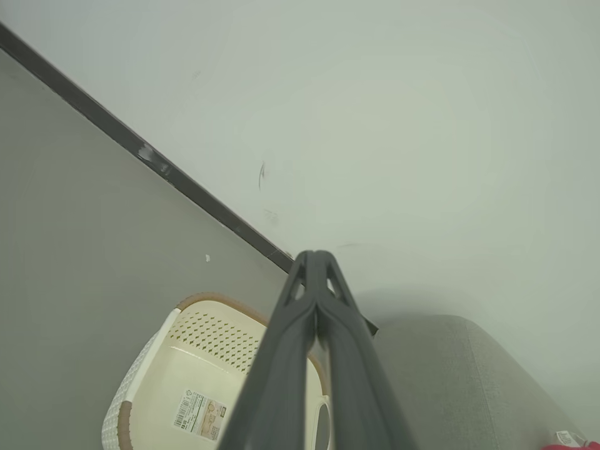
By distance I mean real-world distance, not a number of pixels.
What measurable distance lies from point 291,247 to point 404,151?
35.5cm

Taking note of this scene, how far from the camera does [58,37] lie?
0.53 m

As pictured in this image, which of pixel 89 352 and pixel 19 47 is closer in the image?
pixel 89 352

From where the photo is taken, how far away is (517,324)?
0.77m

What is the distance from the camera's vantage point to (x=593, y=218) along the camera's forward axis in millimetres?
535

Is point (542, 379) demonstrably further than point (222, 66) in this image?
Yes

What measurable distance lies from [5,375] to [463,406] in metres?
0.64

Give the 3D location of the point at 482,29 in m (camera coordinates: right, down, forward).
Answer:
(0.258, -0.277, 0.396)

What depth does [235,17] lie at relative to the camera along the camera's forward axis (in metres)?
0.46

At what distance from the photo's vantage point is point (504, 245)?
0.62 metres

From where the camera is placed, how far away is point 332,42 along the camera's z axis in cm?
45.0

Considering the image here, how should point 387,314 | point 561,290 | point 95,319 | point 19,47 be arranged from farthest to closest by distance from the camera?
point 387,314, point 561,290, point 19,47, point 95,319

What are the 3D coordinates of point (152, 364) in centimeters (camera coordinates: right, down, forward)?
(-21.9, 20.9, 46.6)

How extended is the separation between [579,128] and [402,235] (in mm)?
359

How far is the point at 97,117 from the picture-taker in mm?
608

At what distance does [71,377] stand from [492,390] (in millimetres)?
634

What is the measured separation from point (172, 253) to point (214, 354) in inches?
8.06

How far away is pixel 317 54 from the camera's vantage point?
0.46 meters

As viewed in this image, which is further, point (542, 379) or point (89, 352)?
point (542, 379)

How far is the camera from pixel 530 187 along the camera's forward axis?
0.53 meters

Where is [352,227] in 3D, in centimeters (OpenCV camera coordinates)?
(11.6, 0.5, 67.3)

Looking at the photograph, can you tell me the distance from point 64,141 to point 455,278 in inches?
33.76

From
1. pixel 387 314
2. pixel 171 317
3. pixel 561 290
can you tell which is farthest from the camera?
pixel 387 314
